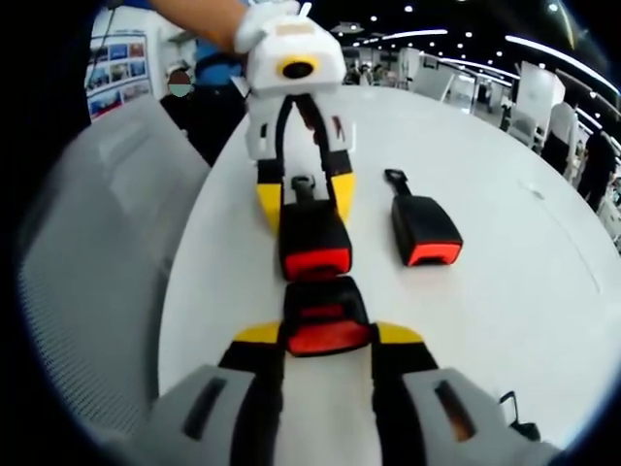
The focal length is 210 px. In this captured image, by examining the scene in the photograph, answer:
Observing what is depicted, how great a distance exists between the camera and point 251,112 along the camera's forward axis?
15.1 centimetres

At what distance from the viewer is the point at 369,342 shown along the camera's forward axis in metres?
0.104

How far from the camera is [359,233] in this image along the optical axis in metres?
0.190

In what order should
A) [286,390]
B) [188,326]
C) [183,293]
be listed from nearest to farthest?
[286,390], [188,326], [183,293]

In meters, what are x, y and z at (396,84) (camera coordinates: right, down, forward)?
(1.974, -3.863, 3.928)

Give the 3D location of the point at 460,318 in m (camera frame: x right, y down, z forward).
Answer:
(0.111, 0.065, 0.123)

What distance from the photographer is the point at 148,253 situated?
0.546 ft

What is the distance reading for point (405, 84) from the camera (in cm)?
390.7

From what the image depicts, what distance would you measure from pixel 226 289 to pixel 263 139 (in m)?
0.133

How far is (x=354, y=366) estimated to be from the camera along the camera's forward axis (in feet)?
0.366

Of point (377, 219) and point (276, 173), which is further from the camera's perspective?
point (377, 219)

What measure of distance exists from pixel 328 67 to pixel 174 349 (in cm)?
25.1

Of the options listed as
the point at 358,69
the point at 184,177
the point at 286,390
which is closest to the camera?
the point at 286,390

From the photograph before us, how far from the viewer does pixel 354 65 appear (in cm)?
393.6

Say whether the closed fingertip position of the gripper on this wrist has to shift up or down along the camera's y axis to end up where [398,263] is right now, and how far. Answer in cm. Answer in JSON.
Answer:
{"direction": "up", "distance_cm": 3.8}

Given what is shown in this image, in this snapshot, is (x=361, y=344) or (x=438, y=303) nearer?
(x=361, y=344)

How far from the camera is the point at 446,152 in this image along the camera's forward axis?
0.329 metres

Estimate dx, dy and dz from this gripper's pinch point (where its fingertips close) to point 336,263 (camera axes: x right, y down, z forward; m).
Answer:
(0.008, -0.043, 0.014)

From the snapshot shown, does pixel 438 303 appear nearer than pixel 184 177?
Yes

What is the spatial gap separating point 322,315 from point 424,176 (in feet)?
0.823

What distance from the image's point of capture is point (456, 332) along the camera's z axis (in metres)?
0.116

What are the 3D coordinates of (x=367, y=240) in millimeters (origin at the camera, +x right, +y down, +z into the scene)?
(44, 4, 184)

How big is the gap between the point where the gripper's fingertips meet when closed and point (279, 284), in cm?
5.3

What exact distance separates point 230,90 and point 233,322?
1.102 metres

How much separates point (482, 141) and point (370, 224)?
583 millimetres

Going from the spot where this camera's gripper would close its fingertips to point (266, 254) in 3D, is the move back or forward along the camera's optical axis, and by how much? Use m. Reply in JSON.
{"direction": "forward", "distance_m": 0.053}

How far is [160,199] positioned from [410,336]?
0.964ft
